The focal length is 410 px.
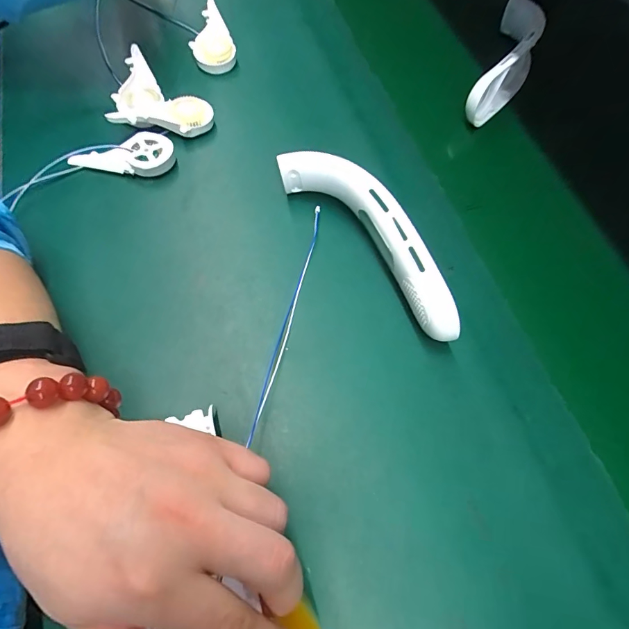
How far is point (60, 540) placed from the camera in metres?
0.157

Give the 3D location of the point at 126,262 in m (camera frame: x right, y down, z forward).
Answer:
(-0.158, -0.044, 0.344)

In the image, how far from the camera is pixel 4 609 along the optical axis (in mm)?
202

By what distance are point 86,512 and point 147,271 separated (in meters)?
0.217

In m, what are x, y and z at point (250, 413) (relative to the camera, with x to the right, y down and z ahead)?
(-0.046, 0.071, 0.292)

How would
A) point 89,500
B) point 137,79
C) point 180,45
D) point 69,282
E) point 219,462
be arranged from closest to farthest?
point 89,500 < point 219,462 < point 69,282 < point 137,79 < point 180,45

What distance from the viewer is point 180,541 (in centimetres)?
16.0

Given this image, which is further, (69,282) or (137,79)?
(137,79)

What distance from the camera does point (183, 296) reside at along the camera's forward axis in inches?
12.99

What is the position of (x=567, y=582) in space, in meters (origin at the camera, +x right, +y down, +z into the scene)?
(0.152, 0.161, 0.244)

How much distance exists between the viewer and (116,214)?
36.2cm

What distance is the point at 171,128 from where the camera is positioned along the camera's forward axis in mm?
385

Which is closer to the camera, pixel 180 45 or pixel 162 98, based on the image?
pixel 162 98

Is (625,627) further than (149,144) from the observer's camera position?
No

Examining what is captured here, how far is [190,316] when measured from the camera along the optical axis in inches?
12.65

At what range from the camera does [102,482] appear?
172 mm

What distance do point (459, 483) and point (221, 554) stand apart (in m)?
0.177

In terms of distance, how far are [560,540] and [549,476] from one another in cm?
3.7

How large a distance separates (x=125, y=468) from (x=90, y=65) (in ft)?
1.500

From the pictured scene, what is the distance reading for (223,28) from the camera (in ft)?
1.464

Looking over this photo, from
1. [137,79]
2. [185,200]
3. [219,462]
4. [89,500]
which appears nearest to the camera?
[89,500]

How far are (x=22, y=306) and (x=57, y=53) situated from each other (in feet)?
1.250

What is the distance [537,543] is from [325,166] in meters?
0.301
